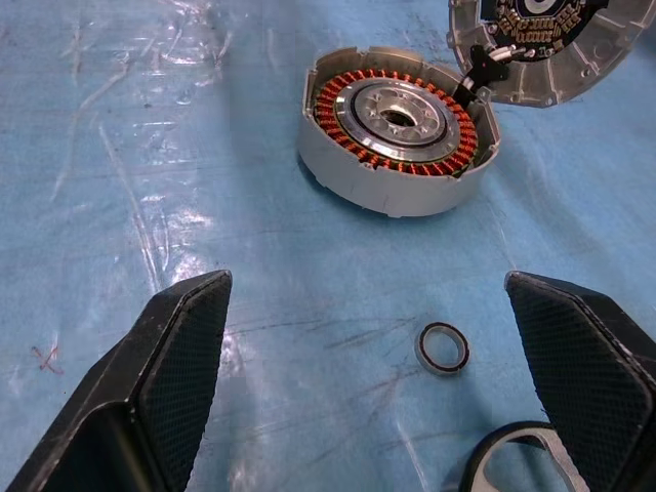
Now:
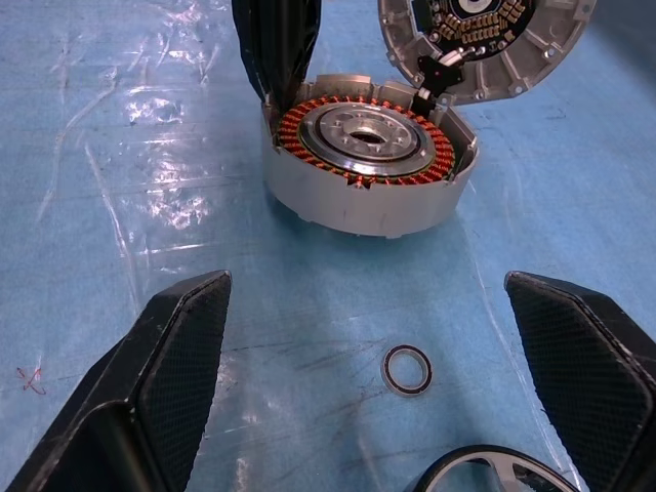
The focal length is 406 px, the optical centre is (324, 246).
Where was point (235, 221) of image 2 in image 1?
[255, 200]
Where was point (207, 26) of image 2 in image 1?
[219, 13]
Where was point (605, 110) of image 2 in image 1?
[623, 94]
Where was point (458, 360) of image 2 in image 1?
[494, 338]
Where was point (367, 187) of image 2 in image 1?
moved
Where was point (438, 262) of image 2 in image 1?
[466, 241]
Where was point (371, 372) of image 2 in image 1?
[404, 350]
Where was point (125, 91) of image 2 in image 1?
[138, 75]
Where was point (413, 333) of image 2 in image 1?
[446, 311]
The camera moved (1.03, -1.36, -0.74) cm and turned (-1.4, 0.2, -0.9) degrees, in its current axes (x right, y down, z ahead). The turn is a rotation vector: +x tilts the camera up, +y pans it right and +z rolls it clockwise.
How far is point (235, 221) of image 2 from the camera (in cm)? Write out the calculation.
Same point in image 1: (255, 200)
Lens distortion: small
With the camera's turn undone = (255, 200) rotated by (1.4, -0.2, 0.9) degrees = (254, 189)
Shift in y = 189 - 221 = -32 px
Pixels from centre = 189 - 246 = -57 px
Depth = (focal length · move down - pixels from centre · move ahead) / shift = (406 · (-1.36) - (-57) · (-0.74)) / (-32) = (-552.16 - 42.18) / (-32) = -594.34 / (-32) = 18.6 cm
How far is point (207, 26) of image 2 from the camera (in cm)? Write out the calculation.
Same point in image 1: (219, 13)
Lens distortion: small
With the camera's turn undone = (219, 13) rotated by (1.4, -0.2, 0.9) degrees = (220, -2)
Shift in y = -2 - 26 = -28 px
Pixels from centre = -2 - 246 = -248 px
Depth = (focal length · move down - pixels from centre · move ahead) / shift = (406 · (-1.36) - (-248) · (-0.74)) / (-28) = (-552.16 - 183.52) / (-28) = -735.68 / (-28) = 26.3 cm
